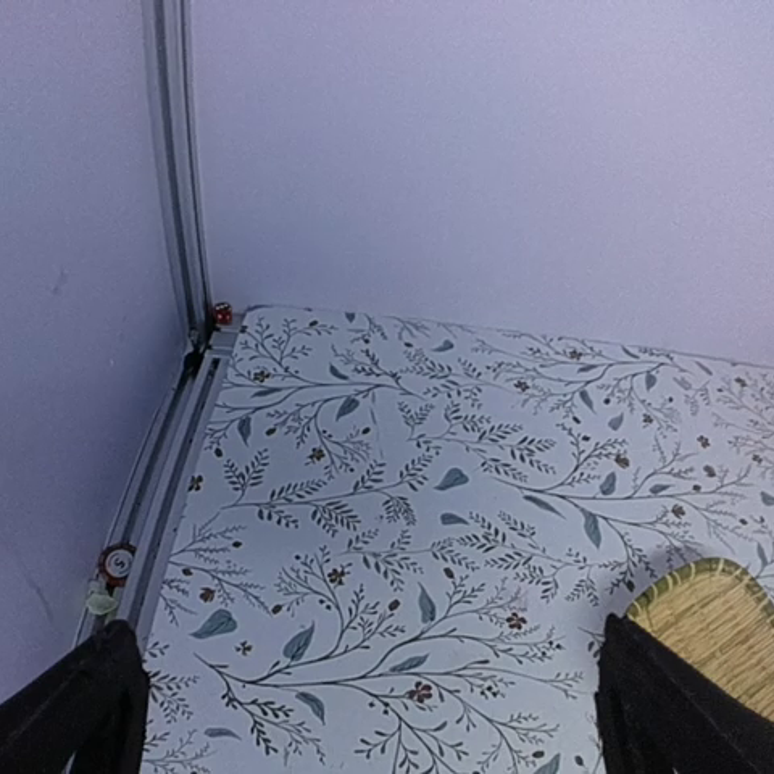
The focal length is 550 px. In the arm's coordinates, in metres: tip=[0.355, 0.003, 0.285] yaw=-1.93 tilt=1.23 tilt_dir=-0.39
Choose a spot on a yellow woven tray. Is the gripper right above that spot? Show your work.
Yellow woven tray: pixel (708, 611)
Spot straight below the gripper: (330, 767)
Gap right in the picture ≈ 0.301 m
Gap up in the picture ≈ 0.092 m
Picture right, in the arm's axes = (cos(yaw), sin(yaw)) = (cos(-1.93), sin(-1.93)) = (-0.352, -0.936)
Picture up, in the arm's axes = (-sin(yaw), cos(yaw)) = (0.936, -0.352)
Move = gap right · picture right + gap up · picture up = 0.301 · (-0.352, -0.936) + 0.092 · (0.936, -0.352) = (-0.020, -0.314) m
Target = tip + move = (0.355, 0.003) + (-0.020, -0.314) = (0.335, -0.311) m
Distance to move = √((-0.020)² + (-0.314)²) = 0.315 m
Lined up (within 0.02 m)? 0.315 ≥ 0.02, so no
